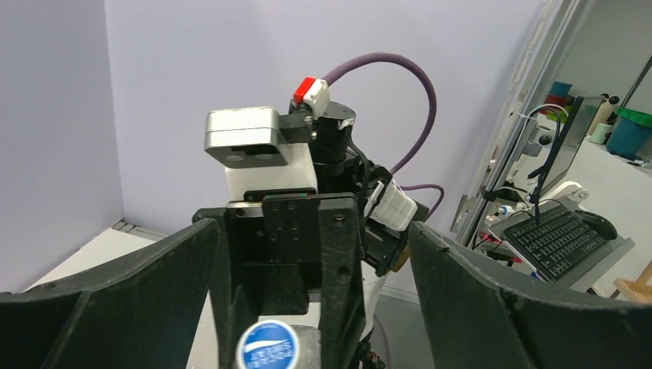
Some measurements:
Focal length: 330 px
Query: Checking alignment with the blue label: does the arm go left or right?
Result: left
Query: Quick one: depth of the blue label, in inches?
Result: 6.0
